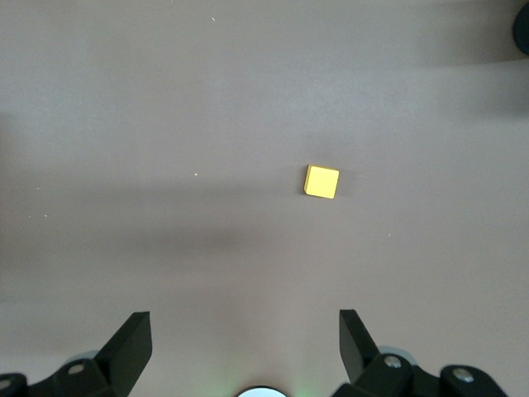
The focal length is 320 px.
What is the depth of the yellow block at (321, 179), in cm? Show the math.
Real span ≈ 5.5 cm
Edge pixels: (318, 197), (324, 166)
Span in the image = sqrt((324 - 318)^2 + (197 - 166)^2) = 32 px
Depth = focal length * real span / span in the image = 320 * 5.5 / 32 = 55.0 cm
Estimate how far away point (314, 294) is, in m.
0.646
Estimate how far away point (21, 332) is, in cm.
68.1
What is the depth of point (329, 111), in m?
0.578
